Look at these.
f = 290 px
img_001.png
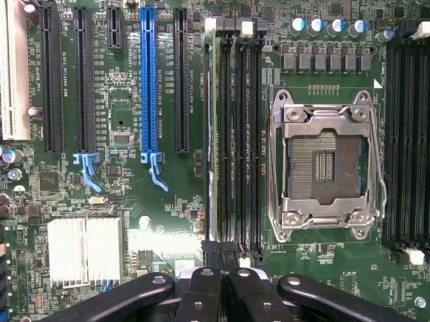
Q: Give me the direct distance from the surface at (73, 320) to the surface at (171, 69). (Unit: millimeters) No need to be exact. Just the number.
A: 155
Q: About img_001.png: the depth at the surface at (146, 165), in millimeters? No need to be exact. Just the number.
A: 193
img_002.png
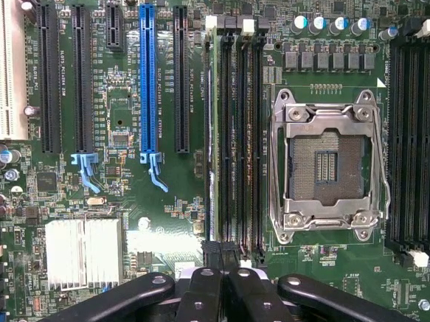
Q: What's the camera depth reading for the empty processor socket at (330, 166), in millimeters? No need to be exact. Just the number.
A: 197
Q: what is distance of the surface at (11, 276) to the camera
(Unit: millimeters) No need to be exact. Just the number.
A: 186
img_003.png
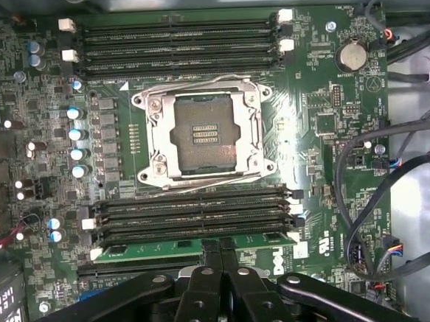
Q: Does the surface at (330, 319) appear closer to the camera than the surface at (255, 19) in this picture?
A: Yes
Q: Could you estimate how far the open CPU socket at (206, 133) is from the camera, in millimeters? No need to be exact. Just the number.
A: 216
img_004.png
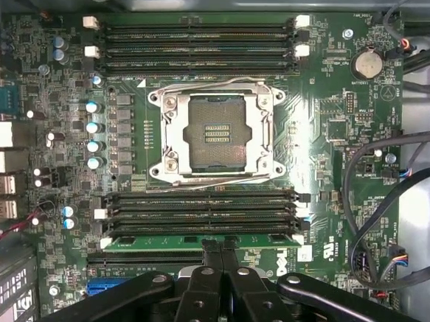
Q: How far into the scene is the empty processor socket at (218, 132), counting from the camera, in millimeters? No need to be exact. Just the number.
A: 221
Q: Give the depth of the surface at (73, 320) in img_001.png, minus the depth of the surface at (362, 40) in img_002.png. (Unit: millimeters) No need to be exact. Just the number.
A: -122
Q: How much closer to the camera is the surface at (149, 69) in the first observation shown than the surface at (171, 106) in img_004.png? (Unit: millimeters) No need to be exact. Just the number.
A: 32
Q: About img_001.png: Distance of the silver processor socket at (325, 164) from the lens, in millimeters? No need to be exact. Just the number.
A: 200
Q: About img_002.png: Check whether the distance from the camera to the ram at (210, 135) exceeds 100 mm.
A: Yes
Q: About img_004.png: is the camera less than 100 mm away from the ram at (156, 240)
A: No
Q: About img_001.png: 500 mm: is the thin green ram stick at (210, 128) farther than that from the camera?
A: No
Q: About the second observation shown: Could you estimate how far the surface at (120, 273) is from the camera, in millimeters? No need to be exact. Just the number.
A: 186
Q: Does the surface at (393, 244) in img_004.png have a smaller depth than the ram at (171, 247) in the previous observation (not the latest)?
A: No
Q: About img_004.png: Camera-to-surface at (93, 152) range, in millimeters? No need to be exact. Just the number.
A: 220
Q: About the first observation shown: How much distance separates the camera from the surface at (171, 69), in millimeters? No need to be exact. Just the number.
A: 191
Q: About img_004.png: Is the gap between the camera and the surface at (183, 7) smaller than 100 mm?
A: No
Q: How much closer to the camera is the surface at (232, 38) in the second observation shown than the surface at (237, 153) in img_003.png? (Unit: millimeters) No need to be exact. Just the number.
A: 40
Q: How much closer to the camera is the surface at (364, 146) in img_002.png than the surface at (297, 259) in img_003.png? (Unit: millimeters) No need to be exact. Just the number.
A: 33
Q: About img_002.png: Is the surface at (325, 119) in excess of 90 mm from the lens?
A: Yes
